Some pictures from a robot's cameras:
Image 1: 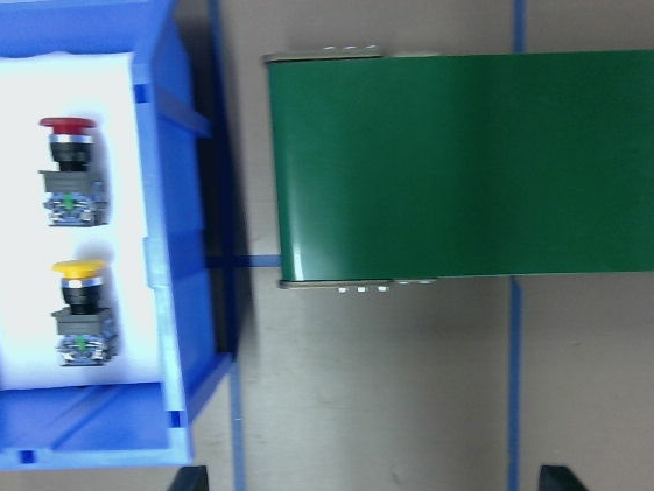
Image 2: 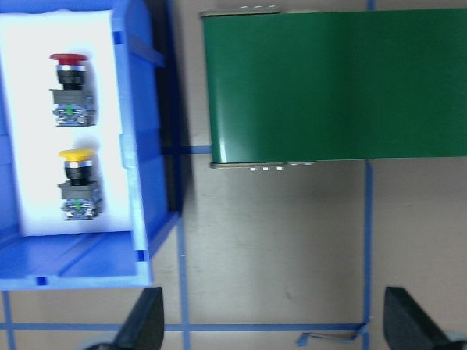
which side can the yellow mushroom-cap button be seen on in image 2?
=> left
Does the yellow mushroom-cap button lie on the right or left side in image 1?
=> left
